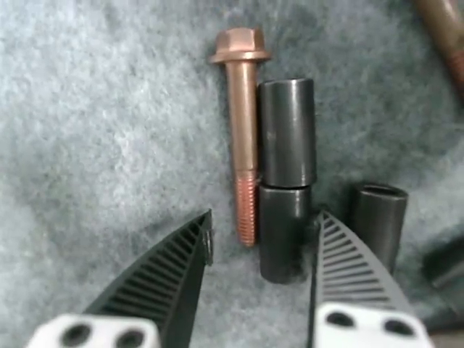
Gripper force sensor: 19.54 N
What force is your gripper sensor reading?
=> 19.54 N
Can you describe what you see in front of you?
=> I see a copper-coloured bolt lying beside dark metal cylinders on a mottled grey surface, with my ridged black gripper fingers reaching in from the bottom and more parts at the right edge.
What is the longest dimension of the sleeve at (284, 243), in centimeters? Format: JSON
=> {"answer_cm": 3.3}
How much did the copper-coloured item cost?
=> I can't tell from the photo.
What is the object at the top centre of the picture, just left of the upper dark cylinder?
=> A copper-coloured flanged hex bolt.
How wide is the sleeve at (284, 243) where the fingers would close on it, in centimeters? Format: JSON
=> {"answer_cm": 1.6}
